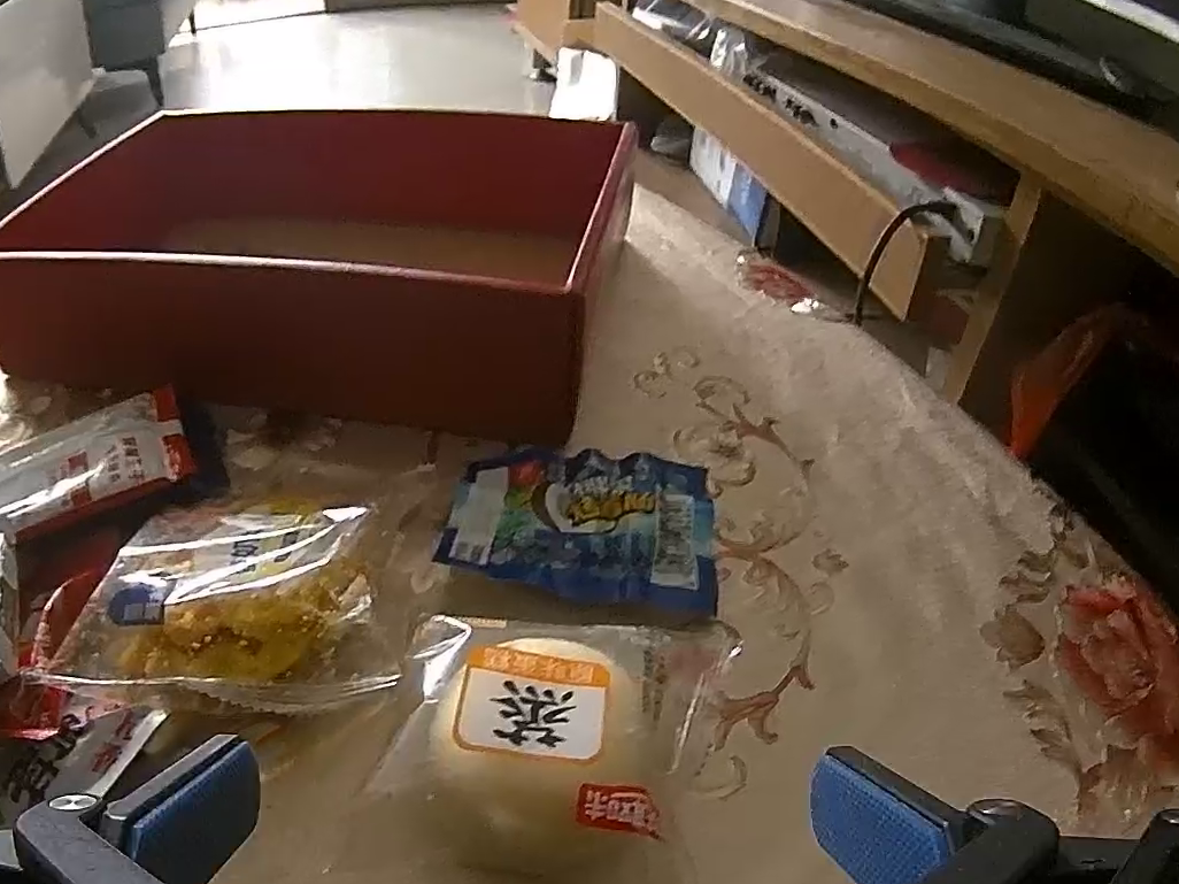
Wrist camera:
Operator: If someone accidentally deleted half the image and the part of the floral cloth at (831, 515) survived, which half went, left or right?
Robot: Left.
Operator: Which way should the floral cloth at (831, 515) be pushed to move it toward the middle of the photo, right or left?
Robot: Left.
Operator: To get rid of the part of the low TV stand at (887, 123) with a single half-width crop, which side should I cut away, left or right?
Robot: Right.
